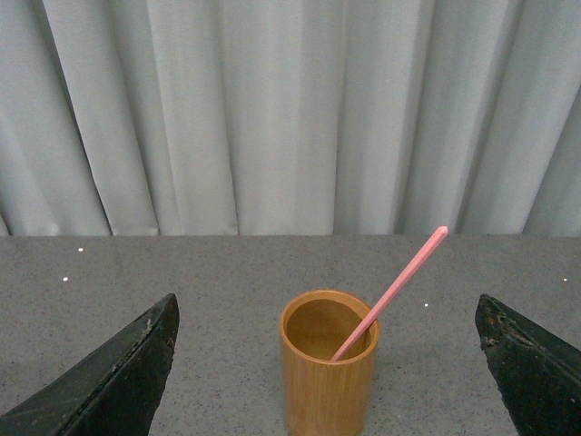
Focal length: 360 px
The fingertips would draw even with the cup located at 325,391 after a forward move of 4.1 in.
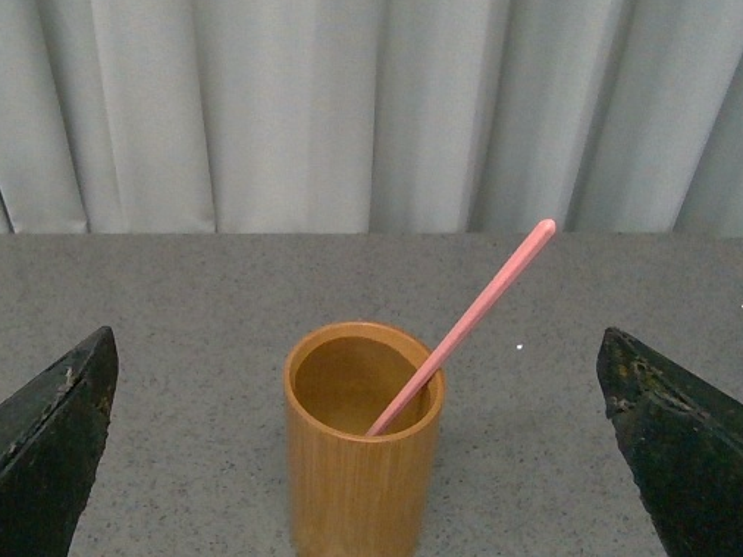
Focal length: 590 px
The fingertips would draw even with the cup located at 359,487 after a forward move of 4.1 in.
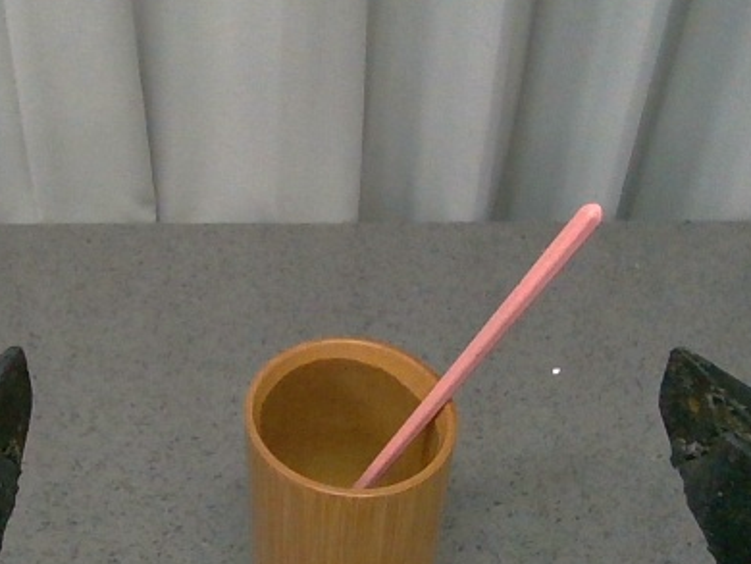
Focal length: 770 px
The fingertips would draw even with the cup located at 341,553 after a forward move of 4.1 in.
